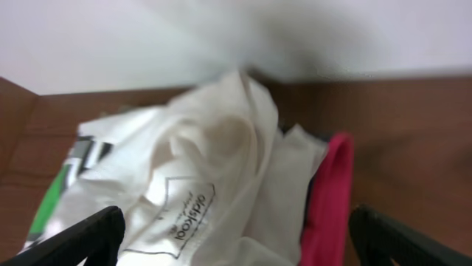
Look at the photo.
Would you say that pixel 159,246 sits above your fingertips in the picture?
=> nope
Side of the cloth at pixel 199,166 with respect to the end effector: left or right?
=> left
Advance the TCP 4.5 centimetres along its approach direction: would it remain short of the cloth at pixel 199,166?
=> yep
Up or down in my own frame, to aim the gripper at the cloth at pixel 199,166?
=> down
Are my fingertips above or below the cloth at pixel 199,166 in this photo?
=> below
